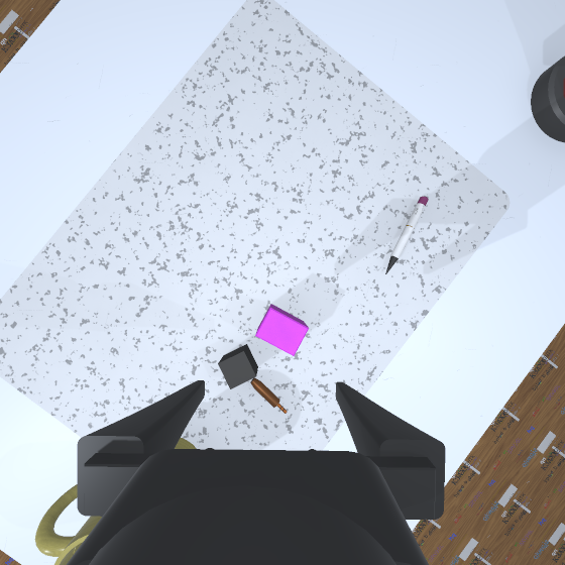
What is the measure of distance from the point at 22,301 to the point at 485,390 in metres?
0.502

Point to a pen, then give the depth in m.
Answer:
[408, 231], 0.258 m

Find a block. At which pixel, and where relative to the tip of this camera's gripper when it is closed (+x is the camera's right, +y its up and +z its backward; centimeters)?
(238, 366), offset (-3.4, -1.2, -7.7)

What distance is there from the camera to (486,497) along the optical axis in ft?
3.656

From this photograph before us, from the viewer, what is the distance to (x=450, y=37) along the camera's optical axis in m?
0.269

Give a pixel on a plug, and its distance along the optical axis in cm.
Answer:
[266,393], 25.2 cm

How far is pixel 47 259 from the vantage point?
253 millimetres

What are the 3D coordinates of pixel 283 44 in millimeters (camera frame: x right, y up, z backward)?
(1, 255, -262)

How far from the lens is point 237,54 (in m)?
0.261

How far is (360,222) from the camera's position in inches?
10.44

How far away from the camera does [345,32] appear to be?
10.44 inches

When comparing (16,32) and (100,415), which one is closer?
(100,415)

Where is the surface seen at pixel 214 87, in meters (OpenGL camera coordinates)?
(-0.072, 0.207, -0.260)

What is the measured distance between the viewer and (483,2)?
0.888 ft

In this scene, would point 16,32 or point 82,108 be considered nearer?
point 82,108

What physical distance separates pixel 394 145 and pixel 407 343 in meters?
0.216

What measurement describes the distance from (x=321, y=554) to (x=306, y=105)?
1.063 ft

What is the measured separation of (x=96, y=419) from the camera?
10.03 inches

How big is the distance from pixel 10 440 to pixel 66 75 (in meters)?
0.382

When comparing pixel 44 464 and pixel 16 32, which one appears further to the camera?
pixel 16 32
